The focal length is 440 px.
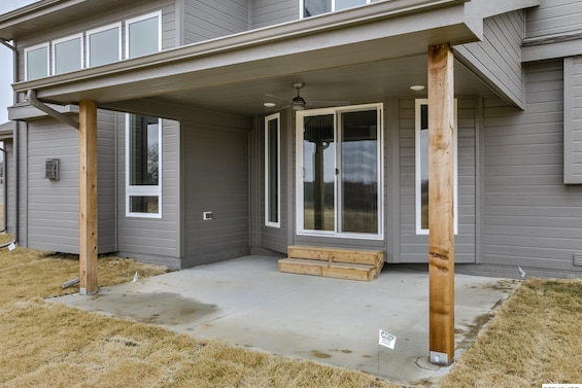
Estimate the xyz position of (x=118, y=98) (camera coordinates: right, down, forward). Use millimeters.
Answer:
(-1914, -1067, 4879)

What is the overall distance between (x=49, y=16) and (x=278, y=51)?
610cm

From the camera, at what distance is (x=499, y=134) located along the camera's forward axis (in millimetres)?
5638

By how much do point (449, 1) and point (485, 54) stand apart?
54.1 inches

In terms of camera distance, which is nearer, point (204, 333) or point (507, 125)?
point (204, 333)

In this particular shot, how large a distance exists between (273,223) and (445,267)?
4463 millimetres

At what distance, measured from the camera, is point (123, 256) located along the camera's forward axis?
7206 mm

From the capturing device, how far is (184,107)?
6.27m

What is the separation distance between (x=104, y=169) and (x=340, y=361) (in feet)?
18.1

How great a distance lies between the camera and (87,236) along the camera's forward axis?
16.5 feet

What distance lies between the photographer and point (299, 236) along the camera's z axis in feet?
21.7

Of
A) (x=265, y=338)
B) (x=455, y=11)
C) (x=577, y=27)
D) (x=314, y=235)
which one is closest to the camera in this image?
(x=455, y=11)

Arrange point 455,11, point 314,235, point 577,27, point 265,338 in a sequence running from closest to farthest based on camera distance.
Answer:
1. point 455,11
2. point 265,338
3. point 577,27
4. point 314,235

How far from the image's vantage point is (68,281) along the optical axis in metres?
5.68

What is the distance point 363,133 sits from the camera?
6.18m

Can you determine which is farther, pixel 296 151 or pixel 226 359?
pixel 296 151

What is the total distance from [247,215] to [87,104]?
342cm

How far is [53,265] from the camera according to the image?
22.9ft

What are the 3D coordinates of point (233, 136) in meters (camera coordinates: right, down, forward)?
(-0.97, -0.97, 7.38)

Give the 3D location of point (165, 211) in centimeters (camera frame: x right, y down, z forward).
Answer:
(-190, 26, 667)

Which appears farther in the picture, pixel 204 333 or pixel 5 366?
pixel 204 333

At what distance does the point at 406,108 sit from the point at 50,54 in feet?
21.3

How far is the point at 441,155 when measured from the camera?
3002 millimetres
